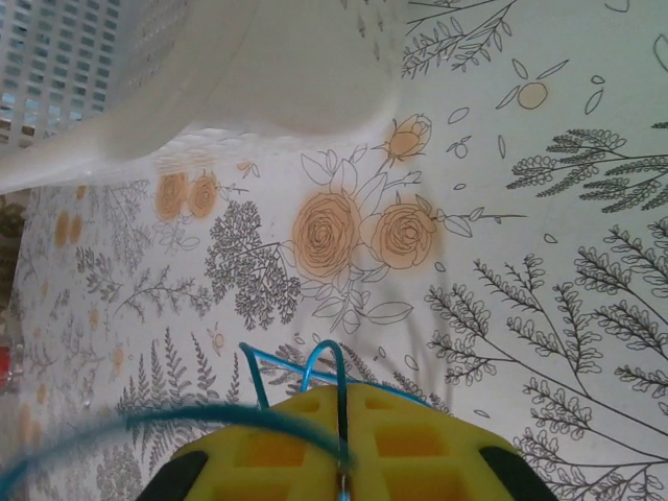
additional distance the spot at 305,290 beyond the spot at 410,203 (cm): 3
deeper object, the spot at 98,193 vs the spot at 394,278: spot at 98,193
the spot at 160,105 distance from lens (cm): 7
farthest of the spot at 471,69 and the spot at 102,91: spot at 102,91
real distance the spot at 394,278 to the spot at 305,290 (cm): 5
